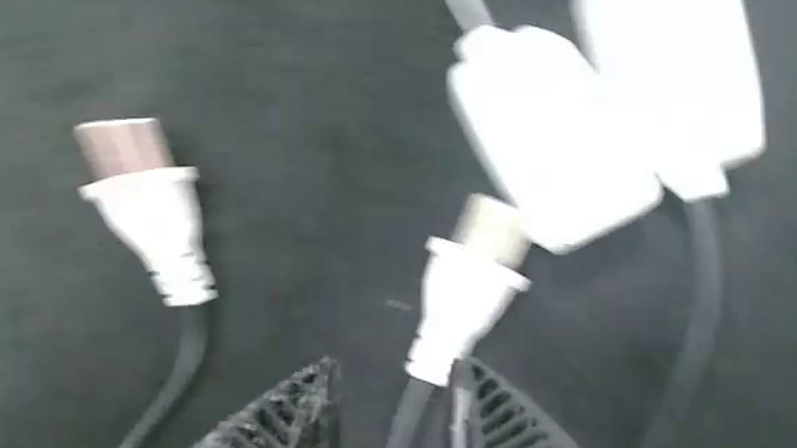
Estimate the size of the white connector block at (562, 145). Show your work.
True span: about 6.6 cm
Endpoints: (490, 27), (613, 229)
Apparent span = sqrt((613 - 490)^2 + (229 - 27)^2) = 237 px
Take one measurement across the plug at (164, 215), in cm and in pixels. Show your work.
True span: about 5.3 cm
Endpoints: (93, 123), (213, 279)
Apparent span = sqrt((213 - 93)^2 + (279 - 123)^2) = 197 px
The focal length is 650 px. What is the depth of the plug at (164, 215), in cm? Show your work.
Depth = focal length * true span / apparent span = 650 * 5.3 / 197 = 17.5 cm
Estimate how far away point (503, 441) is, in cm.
10.5
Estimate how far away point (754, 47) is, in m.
0.18
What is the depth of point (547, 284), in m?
0.18
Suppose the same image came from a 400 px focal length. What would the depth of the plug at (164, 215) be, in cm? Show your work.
Depth = focal length * true span / apparent span = 400 * 5.3 / 197 = 10.8 cm
